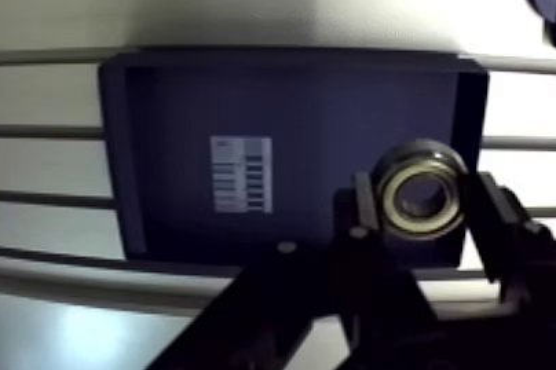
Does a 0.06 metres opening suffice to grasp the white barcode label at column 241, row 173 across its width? Yes
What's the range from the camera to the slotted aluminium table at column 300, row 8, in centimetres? I'd estimate 28.4 centimetres.
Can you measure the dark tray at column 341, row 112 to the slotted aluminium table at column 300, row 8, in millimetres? The distance is about 63 millimetres.
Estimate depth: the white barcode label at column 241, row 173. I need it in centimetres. Close to 31.3 centimetres.
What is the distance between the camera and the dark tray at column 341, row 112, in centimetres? The depth is 30.0 centimetres.
